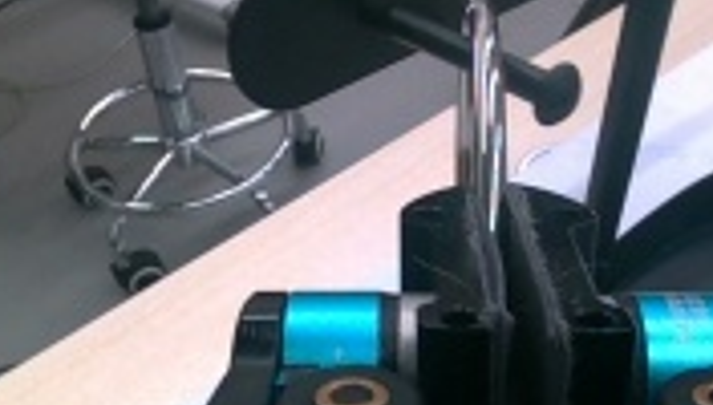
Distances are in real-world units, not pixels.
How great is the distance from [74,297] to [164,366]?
93.8 centimetres

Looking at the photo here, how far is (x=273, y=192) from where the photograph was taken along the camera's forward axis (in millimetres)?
1352

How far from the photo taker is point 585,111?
1.420 feet

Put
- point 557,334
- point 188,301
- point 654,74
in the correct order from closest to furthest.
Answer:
point 557,334 → point 654,74 → point 188,301

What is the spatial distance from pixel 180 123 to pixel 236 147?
15.8cm

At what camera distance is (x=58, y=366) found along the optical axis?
34.5 cm

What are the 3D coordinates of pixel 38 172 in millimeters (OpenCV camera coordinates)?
(-497, -45, 1423)

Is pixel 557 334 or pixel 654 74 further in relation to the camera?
pixel 654 74

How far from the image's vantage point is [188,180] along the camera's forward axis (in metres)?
1.376

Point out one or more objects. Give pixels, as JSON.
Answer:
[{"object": "ring", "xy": [484, 91]}]

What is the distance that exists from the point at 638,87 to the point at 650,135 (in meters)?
0.190

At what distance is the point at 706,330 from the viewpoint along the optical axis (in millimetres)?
85

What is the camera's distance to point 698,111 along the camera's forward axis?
42.2 centimetres

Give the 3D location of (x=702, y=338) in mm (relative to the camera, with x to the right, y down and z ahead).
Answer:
(34, 13, 84)

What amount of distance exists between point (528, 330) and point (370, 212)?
0.314m

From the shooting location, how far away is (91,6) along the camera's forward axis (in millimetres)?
1817

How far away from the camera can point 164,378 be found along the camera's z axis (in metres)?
0.330
